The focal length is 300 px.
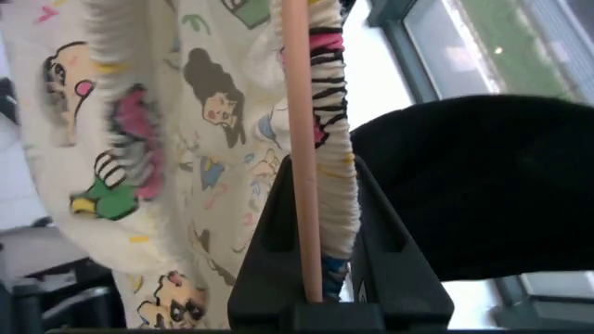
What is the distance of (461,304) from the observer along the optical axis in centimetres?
123.3
